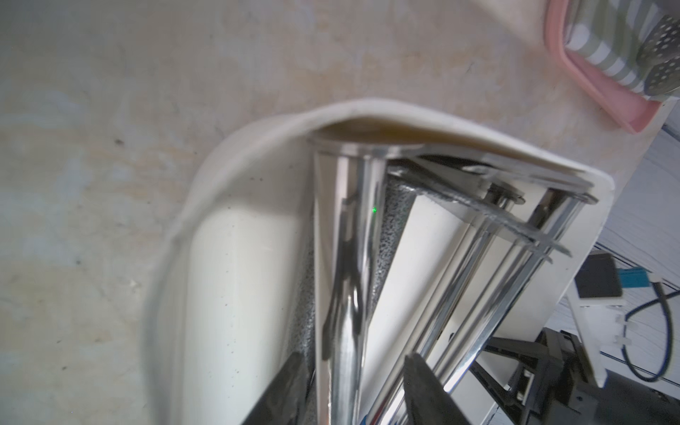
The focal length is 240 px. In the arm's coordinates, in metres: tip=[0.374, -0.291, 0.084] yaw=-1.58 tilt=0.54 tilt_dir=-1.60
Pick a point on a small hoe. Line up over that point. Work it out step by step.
Small hoe: at (345, 294)
Where the gripper would land: (291, 265)
Gap right in the picture ≈ -0.002 m
Gap up in the picture ≈ 0.035 m, after correcting for the viewing angle (in raw pixels, the point is below the landing spot)
Picture right, in the arm's axes = (cos(yaw), sin(yaw)) = (cos(-1.58), sin(-1.58)) = (-0.009, -1.000)
Picture up, in the arm's axes = (-sin(yaw), cos(yaw)) = (1.000, -0.009)
Move = gap right × picture right + gap up × picture up = -0.002 × (-0.009, -1.000) + 0.035 × (1.000, -0.009) = (0.035, 0.002) m
Goal = tip + move = (0.374, -0.291) + (0.035, 0.002) = (0.409, -0.289) m
Length of the move = √(0.035² + 0.002²) = 0.035 m
Lined up before moving (within 0.02 m)? 0.035 ≥ 0.02, so no
